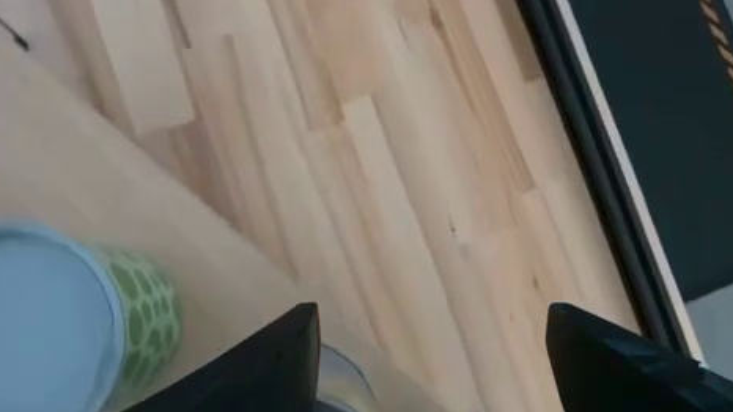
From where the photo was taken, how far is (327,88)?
374mm

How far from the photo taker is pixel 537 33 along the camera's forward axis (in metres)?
0.388

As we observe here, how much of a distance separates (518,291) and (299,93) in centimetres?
21.3

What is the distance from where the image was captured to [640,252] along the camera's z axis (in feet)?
1.194

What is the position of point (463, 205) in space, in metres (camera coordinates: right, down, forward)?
(0.071, 0.000, 0.371)

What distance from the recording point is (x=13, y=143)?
204 mm

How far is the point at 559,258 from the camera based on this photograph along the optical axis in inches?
14.66

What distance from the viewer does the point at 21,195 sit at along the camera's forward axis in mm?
201

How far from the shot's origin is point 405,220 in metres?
0.365

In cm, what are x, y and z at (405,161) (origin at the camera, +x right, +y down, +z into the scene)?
(2.8, -3.2, 37.1)

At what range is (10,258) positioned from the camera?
0.488 feet

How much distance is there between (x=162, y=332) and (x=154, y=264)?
0.034 meters

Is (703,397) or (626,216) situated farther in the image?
(626,216)

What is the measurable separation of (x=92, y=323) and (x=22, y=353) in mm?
21

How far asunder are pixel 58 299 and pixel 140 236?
5.6 centimetres

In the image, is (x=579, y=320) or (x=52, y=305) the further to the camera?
(x=52, y=305)

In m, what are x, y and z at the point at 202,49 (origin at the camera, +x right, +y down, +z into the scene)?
(-0.114, -0.109, 0.369)

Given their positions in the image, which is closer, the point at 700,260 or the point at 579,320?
the point at 579,320

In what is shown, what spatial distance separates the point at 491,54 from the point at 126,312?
32.9 centimetres

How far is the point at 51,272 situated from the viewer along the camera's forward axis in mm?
150

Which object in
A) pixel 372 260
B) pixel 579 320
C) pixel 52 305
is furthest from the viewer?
pixel 372 260

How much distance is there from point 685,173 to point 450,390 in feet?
4.250

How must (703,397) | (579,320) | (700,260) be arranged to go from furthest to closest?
(700,260), (579,320), (703,397)
